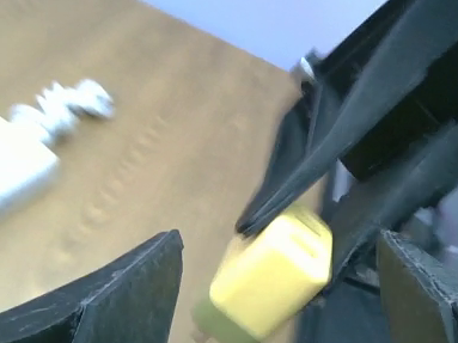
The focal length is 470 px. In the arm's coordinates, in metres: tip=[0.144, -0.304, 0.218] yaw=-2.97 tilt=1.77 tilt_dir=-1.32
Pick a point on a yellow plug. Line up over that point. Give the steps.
Yellow plug: pixel (268, 276)
Where the gripper would land: (279, 239)
Error right in the picture ~ 0.001 m
Error up in the picture ~ -0.008 m
Picture right, in the arm's axes = (cos(yaw), sin(yaw)) = (cos(-2.97), sin(-2.97)) = (-0.985, -0.171)
Picture up, in the arm's axes = (-sin(yaw), cos(yaw)) = (0.171, -0.985)
Move = error right * picture right + error up * picture up = 0.001 * (-0.985, -0.171) + (-0.008) * (0.171, -0.985) = (-0.002, 0.008) m
New position = tip + move = (0.144, -0.304) + (-0.002, 0.008) = (0.142, -0.296) m
Distance to move = sqrt((-0.002)**2 + 0.008**2) = 0.008 m
Already lined up (within 0.02 m)? 0.008 < 0.02, so yes
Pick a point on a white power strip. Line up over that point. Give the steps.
White power strip: pixel (16, 166)
Where the gripper would land: (279, 239)
Error right in the picture ~ -0.155 m
Error up in the picture ~ 0.176 m
Picture right, in the arm's axes = (cos(yaw), sin(yaw)) = (cos(-2.97), sin(-2.97)) = (-0.985, -0.171)
Picture up, in the arm's axes = (-sin(yaw), cos(yaw)) = (0.171, -0.985)
Move = error right * picture right + error up * picture up = -0.155 * (-0.985, -0.171) + 0.176 * (0.171, -0.985) = (0.183, -0.147) m
New position = tip + move = (0.144, -0.304) + (0.183, -0.147) = (0.327, -0.451) m
Distance to move = sqrt(0.183**2 + (-0.147)**2) = 0.235 m
Already lined up (within 0.02 m)? 0.235 >= 0.02, so no
